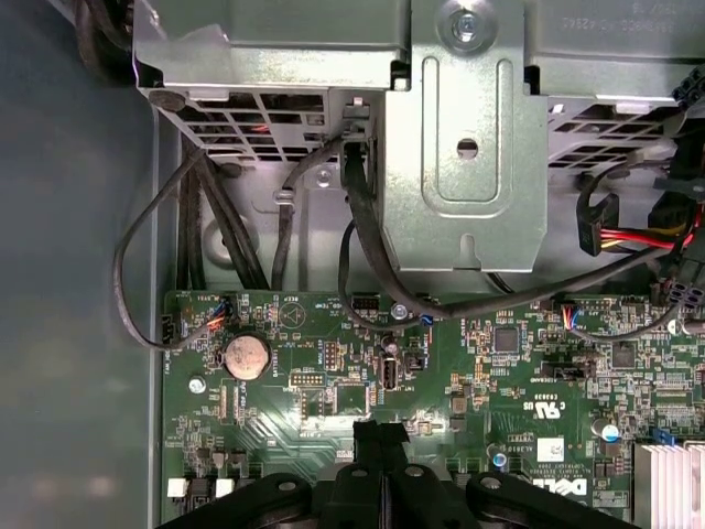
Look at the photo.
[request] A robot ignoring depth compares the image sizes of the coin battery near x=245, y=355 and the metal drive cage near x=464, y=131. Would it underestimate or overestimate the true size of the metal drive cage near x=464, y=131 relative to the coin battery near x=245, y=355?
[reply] Overestimate.
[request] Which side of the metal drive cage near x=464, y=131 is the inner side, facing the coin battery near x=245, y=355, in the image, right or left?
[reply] Left.
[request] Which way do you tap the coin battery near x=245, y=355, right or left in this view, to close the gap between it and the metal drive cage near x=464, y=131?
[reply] Right.
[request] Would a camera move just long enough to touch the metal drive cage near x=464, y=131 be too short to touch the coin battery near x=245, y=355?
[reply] Yes.
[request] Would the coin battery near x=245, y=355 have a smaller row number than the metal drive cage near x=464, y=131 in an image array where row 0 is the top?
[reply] No.
